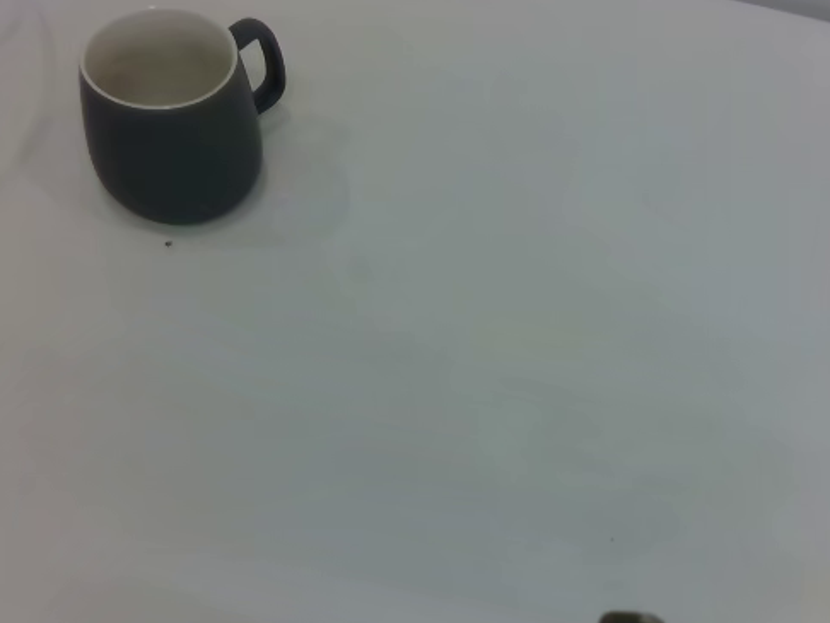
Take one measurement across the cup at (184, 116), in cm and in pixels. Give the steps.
Actual size: about 8.9 cm
Opposite edges: (84, 116), (257, 116)
Apparent size = 257 - 84 = 173 px
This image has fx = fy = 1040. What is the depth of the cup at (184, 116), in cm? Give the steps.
Distance from the camera = focal length * actual size / apparent size = 1040 * 8.9 / 173 = 53.5 cm
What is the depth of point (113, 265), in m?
0.578
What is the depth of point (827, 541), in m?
0.517
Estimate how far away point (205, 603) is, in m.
0.481
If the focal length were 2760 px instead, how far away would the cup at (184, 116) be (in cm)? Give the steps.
Distance from the camera = focal length * actual size / apparent size = 2760 * 8.9 / 173 = 142.0 cm
